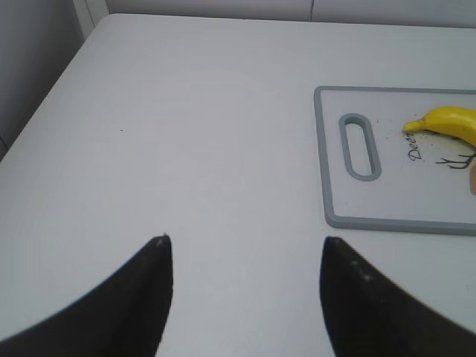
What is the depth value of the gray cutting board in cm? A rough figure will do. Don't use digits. forty-one centimetres
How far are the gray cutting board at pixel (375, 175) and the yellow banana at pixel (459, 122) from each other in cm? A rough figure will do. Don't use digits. twelve centimetres
